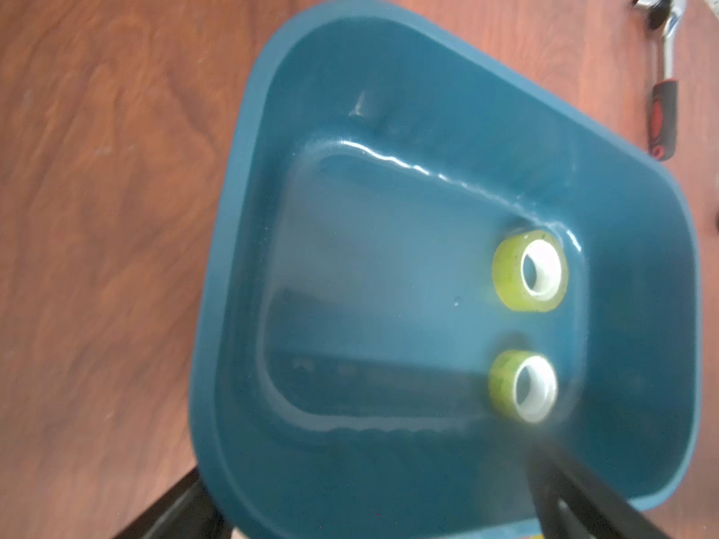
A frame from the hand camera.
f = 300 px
Hand cam up/down from the gripper's centerline for the hammer located at 663,147 = Up
left or right from the gripper to the hammer located at 663,147 = Right
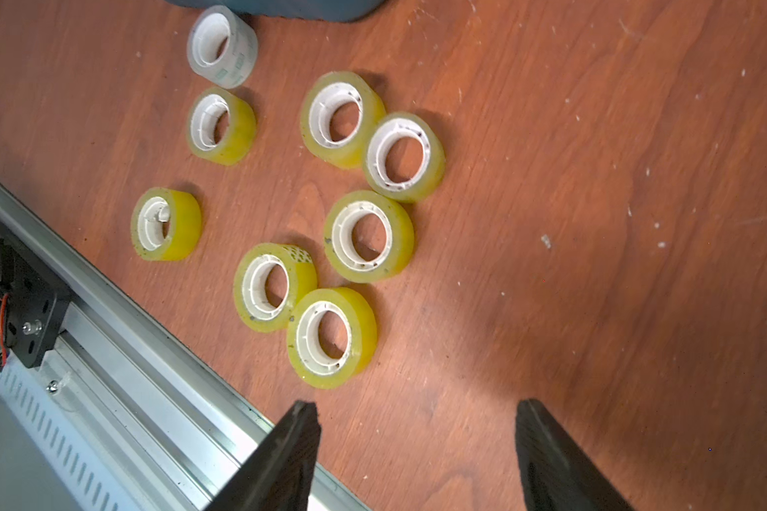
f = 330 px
Hand cam up/down from the gripper's centerline for the roll located at 231,58 = Up
left or right from the gripper to the roll located at 231,58 = Left
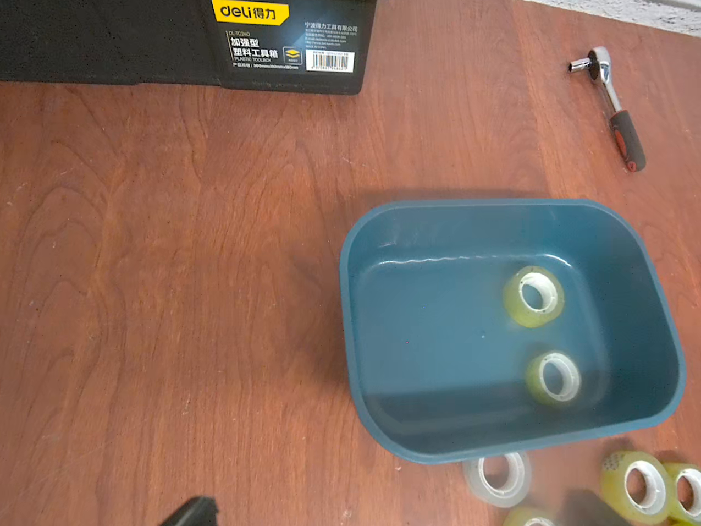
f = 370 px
Hand cam up/down from the gripper's centerline for the toolbox located at 227,21 = Up
left or right from the gripper to the toolbox located at 227,21 = Left
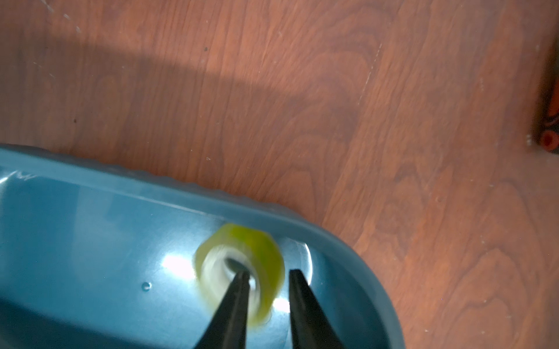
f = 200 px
left or right from the gripper to the roll located at 216,263 = Left
